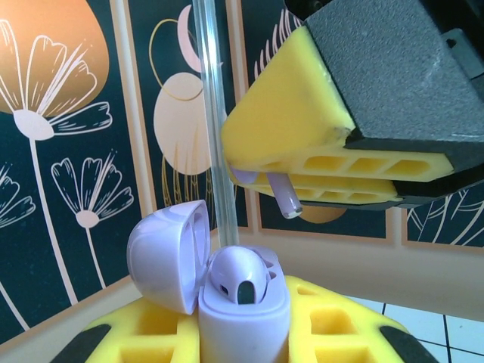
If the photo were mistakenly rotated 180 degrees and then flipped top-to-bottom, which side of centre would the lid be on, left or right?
right
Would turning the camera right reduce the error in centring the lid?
no
